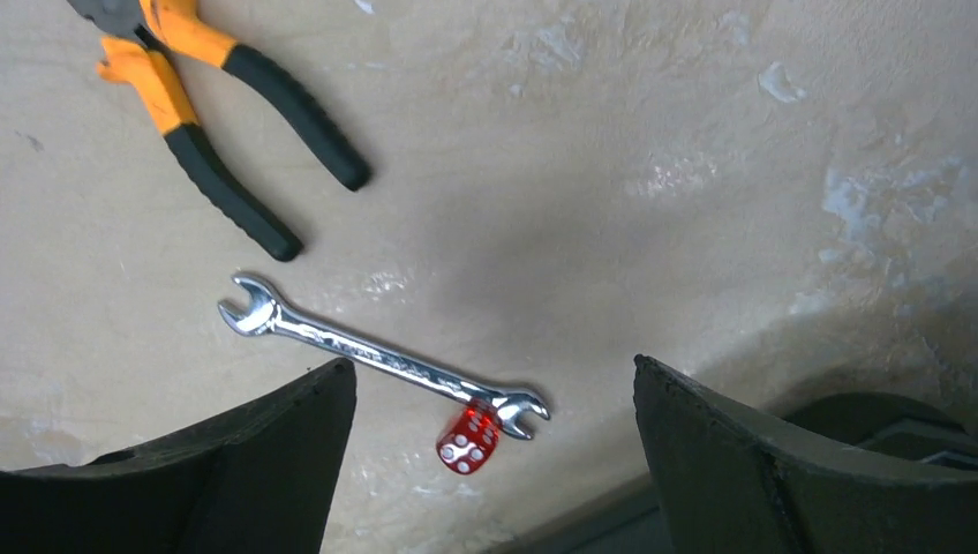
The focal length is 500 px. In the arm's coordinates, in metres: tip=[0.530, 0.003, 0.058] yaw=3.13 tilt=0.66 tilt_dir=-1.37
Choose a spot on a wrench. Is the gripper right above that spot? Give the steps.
Wrench: at (388, 360)
Where the gripper would land: (510, 336)
Offset right in the image ≈ -0.048 m
Offset up in the image ≈ -0.012 m
Image right, in the arm's axes = (cos(yaw), sin(yaw)) = (cos(3.13), sin(3.13)) = (-1.000, 0.012)
Image up, in the arm's axes = (-sin(yaw), cos(yaw)) = (-0.012, -1.000)
Move = offset right × image right + offset up × image up = -0.048 × (-1.000, 0.012) + (-0.012) × (-0.012, -1.000) = (0.048, 0.011) m
New position = tip + move = (0.530, 0.003) + (0.048, 0.011) = (0.578, 0.014) m
Length of the move = √(0.048² + 0.011²) = 0.049 m
Lined up (within 0.02 m)? 0.049 ≥ 0.02, so no
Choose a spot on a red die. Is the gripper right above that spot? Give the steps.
Red die: at (468, 435)
Where the gripper would land: (510, 336)
Offset right in the image ≈ -0.014 m
Offset up in the image ≈ -0.035 m
Image right, in the arm's axes = (cos(yaw), sin(yaw)) = (cos(3.13), sin(3.13)) = (-1.000, 0.012)
Image up, in the arm's axes = (-sin(yaw), cos(yaw)) = (-0.012, -1.000)
Move = offset right × image right + offset up × image up = -0.014 × (-1.000, 0.012) + (-0.035) × (-0.012, -1.000) = (0.014, 0.035) m
New position = tip + move = (0.530, 0.003) + (0.014, 0.035) = (0.544, 0.038) m
Length of the move = √(0.014² + 0.035²) = 0.038 m
Lined up (within 0.02 m)? 0.038 ≥ 0.02, so no
